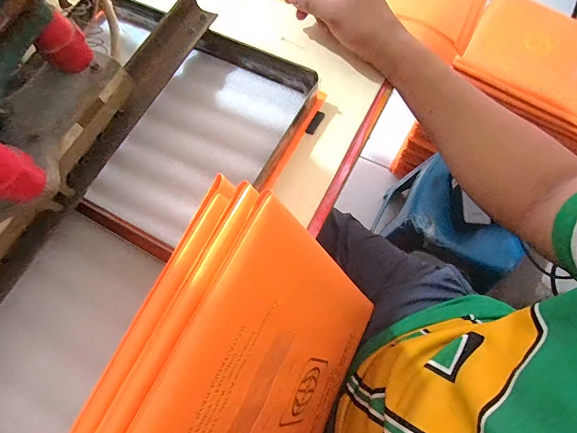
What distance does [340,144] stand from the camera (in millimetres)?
408

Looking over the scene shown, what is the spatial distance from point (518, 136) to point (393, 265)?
229 millimetres

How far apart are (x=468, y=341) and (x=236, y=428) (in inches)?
8.74

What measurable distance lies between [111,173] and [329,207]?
0.827 ft

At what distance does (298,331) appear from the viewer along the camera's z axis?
12.00 inches

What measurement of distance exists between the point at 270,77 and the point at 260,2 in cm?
14.1

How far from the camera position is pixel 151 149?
0.408 m

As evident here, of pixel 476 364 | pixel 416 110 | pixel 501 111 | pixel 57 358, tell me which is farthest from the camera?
pixel 416 110

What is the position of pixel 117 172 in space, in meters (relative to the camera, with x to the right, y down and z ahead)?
(-0.196, -0.050, 0.400)

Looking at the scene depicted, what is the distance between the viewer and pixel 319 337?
0.348 metres

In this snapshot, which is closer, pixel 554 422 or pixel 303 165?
pixel 554 422

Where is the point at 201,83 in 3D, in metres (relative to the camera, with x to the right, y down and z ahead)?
(-0.108, -0.166, 0.437)

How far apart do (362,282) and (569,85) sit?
0.761 m

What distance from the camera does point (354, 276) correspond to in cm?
50.3

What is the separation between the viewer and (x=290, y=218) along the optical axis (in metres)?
0.233

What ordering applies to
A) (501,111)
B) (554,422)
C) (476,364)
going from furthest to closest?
(501,111) → (476,364) → (554,422)

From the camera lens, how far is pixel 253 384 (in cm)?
26.6

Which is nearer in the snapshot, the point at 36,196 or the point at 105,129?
the point at 36,196

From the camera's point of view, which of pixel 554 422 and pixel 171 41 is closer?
pixel 554 422

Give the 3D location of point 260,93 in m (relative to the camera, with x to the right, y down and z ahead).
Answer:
(-0.035, -0.150, 0.427)

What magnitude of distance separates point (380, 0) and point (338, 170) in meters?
0.197

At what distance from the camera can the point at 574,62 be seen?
0.799m

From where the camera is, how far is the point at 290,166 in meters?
0.402
